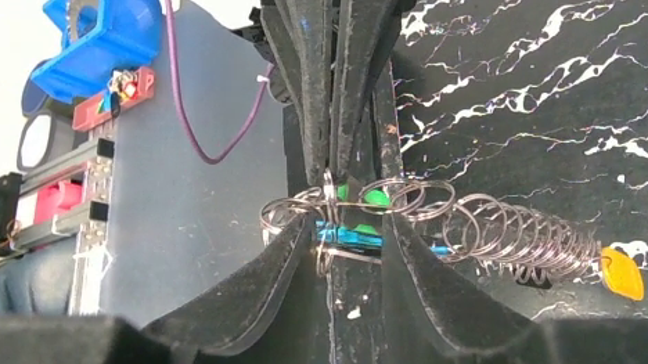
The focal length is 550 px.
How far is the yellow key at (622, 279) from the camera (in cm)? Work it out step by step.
Real size ≈ 3.2 cm
Edge pixels: (622, 252), (622, 295)
Apparent size = 295 - 252 = 43 px
Depth = focal length * real size / apparent size = 550 * 3.2 / 43 = 40.9 cm
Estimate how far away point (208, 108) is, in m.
0.78
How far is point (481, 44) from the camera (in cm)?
54.0
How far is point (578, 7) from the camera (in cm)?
49.1
